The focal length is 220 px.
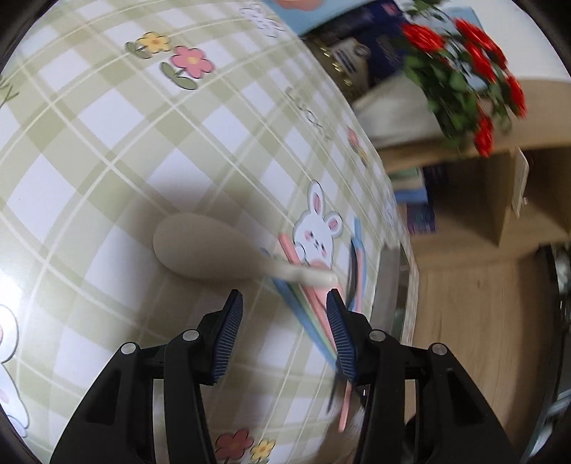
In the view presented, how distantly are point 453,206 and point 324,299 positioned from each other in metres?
0.819

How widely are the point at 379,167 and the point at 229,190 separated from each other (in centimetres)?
39.3

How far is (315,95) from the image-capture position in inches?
10.65

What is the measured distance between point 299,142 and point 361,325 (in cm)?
19.6

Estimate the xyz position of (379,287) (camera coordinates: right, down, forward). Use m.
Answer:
(0.161, 0.085, 0.338)

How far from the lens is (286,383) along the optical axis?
0.167 metres

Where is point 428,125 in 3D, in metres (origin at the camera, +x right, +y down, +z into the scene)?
(0.286, -0.219, 0.322)

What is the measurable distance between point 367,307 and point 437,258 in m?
0.568

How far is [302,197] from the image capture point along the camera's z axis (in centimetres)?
21.3

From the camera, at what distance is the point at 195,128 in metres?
0.131

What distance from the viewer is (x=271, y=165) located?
18.5 centimetres

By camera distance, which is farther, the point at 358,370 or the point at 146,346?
the point at 146,346

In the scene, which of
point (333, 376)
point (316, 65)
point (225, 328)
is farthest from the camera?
point (316, 65)

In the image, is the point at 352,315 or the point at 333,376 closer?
the point at 352,315

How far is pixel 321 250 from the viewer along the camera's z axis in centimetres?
22.7

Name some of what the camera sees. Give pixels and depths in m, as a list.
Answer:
- wooden floor [463,303]: 0.580 m
- beige spoon [200,246]: 0.120 m
- checked tablecloth [107,149]: 0.086 m

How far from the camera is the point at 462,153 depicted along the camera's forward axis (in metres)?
0.326

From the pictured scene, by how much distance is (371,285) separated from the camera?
0.329 m
